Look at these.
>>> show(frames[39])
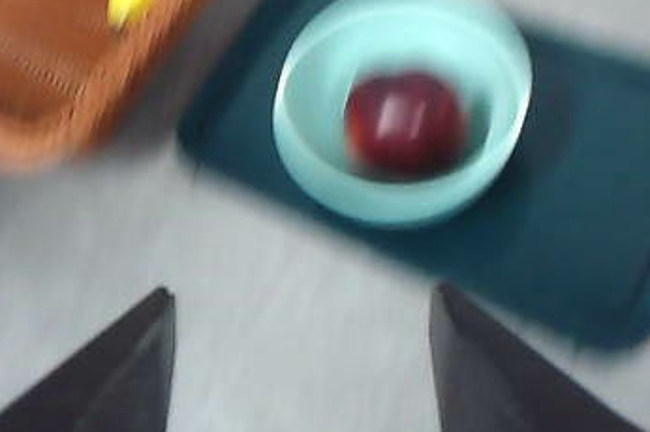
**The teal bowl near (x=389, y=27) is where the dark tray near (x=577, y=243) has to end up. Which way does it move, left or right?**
left

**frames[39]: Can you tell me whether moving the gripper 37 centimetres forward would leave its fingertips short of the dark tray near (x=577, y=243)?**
no

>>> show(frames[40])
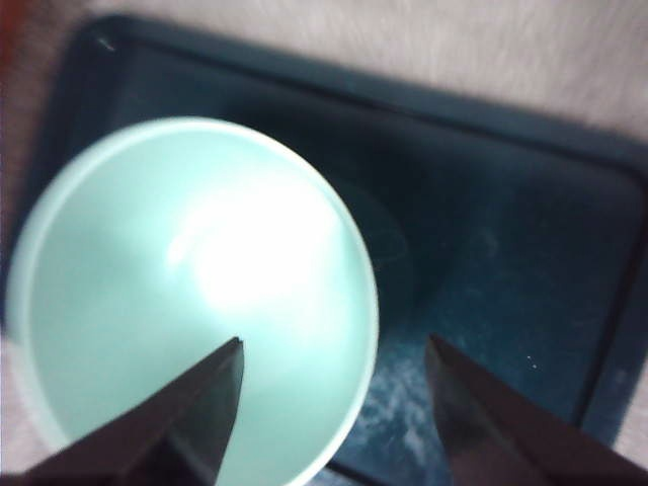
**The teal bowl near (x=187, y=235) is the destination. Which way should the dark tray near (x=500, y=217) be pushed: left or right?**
left

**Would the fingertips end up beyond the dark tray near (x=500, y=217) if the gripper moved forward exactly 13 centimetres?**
yes

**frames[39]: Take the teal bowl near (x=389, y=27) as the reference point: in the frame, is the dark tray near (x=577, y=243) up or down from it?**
down

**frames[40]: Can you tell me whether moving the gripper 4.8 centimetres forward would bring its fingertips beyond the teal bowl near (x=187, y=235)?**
no

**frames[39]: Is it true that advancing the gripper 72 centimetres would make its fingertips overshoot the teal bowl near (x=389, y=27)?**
yes

